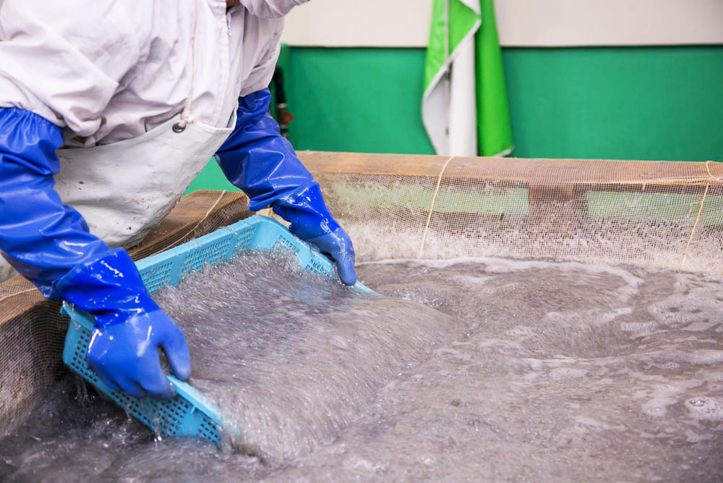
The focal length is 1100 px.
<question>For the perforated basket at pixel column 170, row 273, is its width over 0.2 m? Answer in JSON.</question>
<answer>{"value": true}</answer>
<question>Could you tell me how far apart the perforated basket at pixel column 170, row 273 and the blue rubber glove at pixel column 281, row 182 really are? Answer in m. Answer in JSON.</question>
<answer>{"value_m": 0.35}</answer>
